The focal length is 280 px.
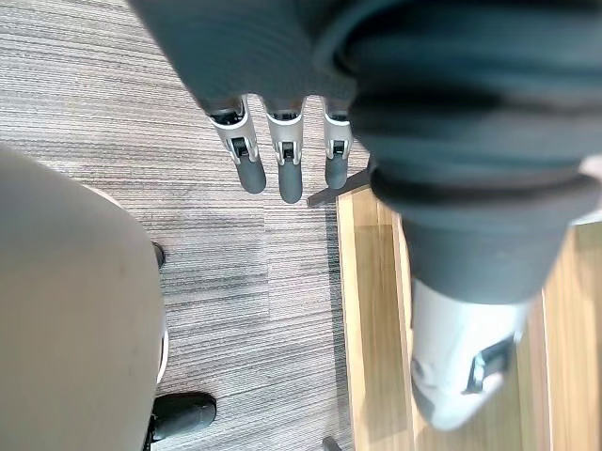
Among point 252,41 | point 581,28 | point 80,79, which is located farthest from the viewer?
point 80,79

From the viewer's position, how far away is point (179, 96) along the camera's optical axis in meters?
0.507

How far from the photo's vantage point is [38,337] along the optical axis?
0.331 feet

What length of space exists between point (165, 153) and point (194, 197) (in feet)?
0.292

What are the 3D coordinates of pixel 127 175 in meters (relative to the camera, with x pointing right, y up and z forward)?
(-0.306, 0.095, 0.475)

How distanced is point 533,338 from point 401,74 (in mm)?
267

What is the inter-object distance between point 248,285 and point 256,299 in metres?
0.032

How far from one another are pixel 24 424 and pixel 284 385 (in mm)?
534

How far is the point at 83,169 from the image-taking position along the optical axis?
1.484ft

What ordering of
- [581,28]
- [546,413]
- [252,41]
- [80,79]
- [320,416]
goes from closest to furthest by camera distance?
[581,28], [252,41], [546,413], [80,79], [320,416]

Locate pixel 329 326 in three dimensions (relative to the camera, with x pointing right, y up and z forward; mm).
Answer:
(42, -203, 606)

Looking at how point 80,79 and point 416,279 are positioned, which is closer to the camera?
point 416,279

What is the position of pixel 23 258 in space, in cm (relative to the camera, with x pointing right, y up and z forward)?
(-10.6, -1.0, 10.4)

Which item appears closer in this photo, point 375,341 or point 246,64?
point 246,64

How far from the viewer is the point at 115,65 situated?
473 millimetres

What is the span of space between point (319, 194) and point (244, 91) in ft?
1.480

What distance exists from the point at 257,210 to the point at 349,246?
0.192 meters

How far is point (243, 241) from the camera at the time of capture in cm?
54.1

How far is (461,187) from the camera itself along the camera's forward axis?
0.160 ft

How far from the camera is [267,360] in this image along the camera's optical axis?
0.552 m

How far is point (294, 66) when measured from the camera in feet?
0.218

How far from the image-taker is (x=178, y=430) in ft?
1.529

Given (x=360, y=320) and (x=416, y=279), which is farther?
(x=360, y=320)
